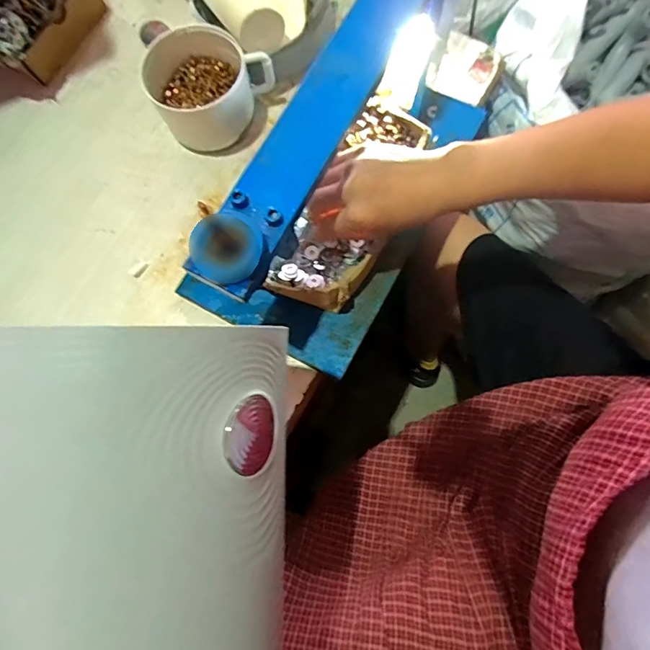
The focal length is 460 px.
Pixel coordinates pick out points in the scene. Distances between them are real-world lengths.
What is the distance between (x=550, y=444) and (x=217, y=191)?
18.17 inches

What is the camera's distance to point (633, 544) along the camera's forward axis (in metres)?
0.262

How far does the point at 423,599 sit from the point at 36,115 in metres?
0.707

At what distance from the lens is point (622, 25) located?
2.251 ft

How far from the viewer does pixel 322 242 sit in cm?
46.2

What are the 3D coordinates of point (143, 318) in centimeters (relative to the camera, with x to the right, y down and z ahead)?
(-19.7, -0.7, 49.4)

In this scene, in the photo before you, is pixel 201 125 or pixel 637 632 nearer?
pixel 637 632

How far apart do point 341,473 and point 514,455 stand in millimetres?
545

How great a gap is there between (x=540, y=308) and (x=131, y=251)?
517 millimetres

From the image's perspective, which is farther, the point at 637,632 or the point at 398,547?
the point at 398,547

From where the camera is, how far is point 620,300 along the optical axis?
2.789ft

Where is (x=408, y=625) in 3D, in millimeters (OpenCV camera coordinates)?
(77, 275, 417)

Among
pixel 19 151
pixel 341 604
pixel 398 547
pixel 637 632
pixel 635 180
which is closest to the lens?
pixel 637 632

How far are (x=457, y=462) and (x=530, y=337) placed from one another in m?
0.194

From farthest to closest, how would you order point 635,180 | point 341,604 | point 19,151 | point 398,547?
point 19,151 > point 398,547 > point 341,604 > point 635,180

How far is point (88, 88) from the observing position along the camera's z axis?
57.2 cm

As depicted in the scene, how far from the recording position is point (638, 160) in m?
0.353

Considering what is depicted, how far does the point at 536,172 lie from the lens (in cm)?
37.5

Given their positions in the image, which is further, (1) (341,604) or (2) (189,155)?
(2) (189,155)

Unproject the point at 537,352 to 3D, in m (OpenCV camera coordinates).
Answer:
(0.281, 0.037, 0.603)

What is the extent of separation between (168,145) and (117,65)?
142 mm

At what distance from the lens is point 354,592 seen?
45.4cm

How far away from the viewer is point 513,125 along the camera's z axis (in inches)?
23.50
